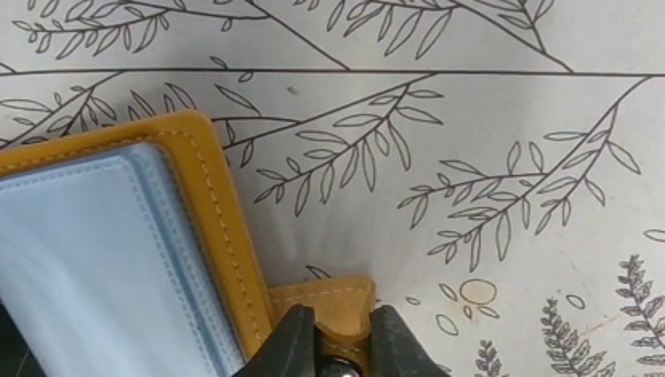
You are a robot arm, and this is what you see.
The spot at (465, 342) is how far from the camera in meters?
0.159

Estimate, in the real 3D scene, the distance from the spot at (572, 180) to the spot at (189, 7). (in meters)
0.084

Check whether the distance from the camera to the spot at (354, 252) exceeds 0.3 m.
Nope

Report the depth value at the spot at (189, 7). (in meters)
0.134

